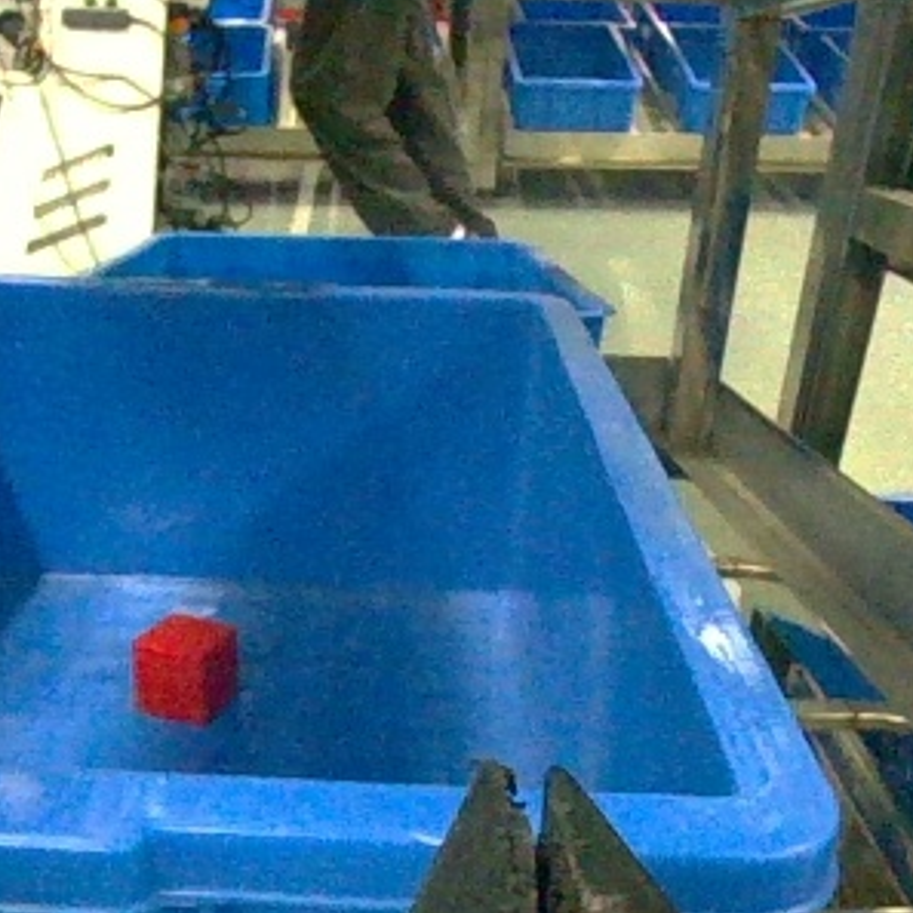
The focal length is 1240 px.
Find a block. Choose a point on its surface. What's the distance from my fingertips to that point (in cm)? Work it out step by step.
Where the fingertips would meet: at (519, 807), depth ≈ 10.1 cm
Block: at (185, 662), depth ≈ 54.4 cm
Forward = object depth − fingertip depth = 54.4 − 10.1 = 44.3 cm
Right of the fingertips ≈ -10.8 cm
Down from the fingertips ≈ 3.6 cm
Straight-line distance = √(forward² + right² + down²) = √(44.3² + (-10.8)² + 3.6²) = 45.7 cm
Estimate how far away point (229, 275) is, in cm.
103.5
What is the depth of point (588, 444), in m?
0.431
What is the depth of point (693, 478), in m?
1.033
